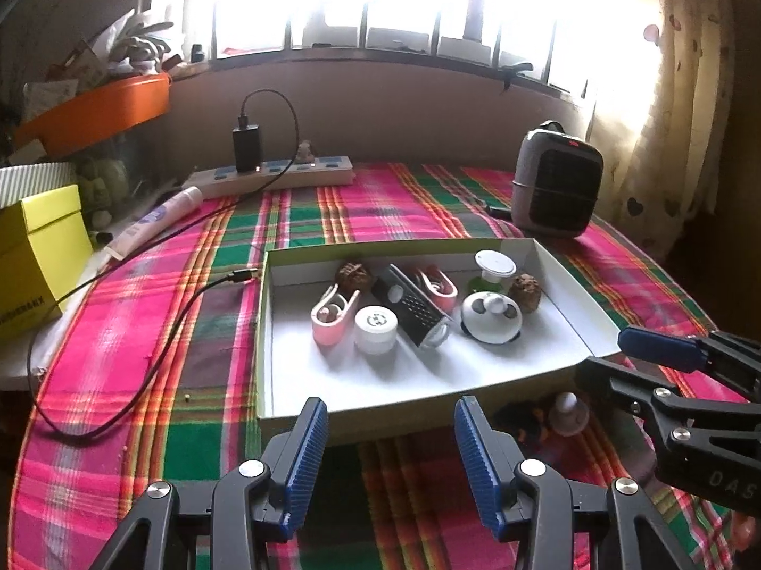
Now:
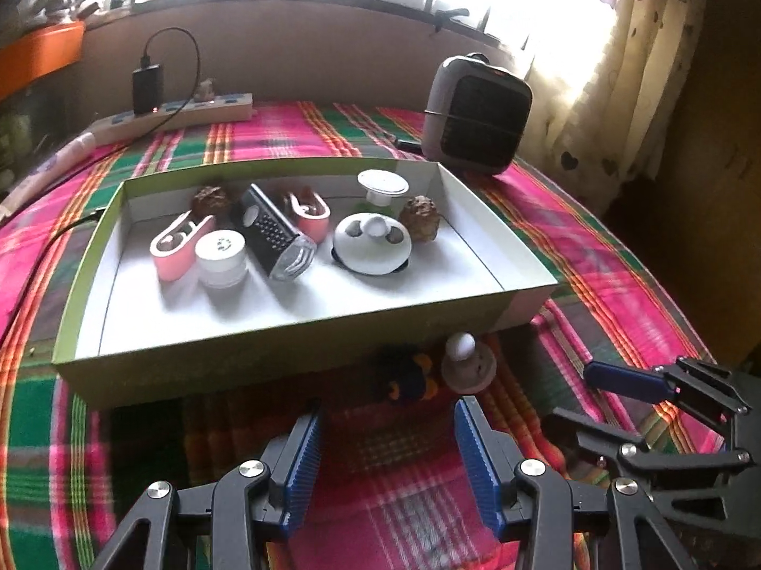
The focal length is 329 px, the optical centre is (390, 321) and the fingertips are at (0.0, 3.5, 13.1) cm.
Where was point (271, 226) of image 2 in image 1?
[418, 306]
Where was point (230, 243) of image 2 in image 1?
[385, 319]
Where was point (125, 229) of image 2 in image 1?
[271, 293]
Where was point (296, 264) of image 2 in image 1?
[437, 337]
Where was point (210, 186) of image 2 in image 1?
[352, 263]
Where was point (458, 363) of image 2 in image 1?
[564, 414]
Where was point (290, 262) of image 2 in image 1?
[434, 335]
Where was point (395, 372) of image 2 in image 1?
[522, 422]
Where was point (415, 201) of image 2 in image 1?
[522, 279]
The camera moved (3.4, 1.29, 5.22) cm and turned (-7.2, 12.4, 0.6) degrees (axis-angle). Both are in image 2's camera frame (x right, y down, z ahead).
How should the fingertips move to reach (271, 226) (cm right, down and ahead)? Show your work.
In image 1: (418, 306)
Lens distortion: too large to triangulate
Estimated depth ~ 15.8 cm
Right of the camera ~ -6.2 cm
Down from the camera ~ -5.0 cm
Offset = (right, down, depth) - fingertips = (-6.2, -5.0, 15.8) - (0.0, 3.5, 13.1) = (-6.2, -8.5, 2.7) cm
Between the fingers? no
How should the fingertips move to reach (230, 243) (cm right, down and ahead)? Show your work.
In image 1: (385, 319)
Lens distortion: too large to triangulate
Estimated depth ~ 15.1 cm
Right of the camera ~ -8.2 cm
Down from the camera ~ -4.0 cm
Offset = (right, down, depth) - fingertips = (-8.2, -4.0, 15.1) - (0.0, 3.5, 13.1) = (-8.2, -7.5, 2.0) cm
Between the fingers? no
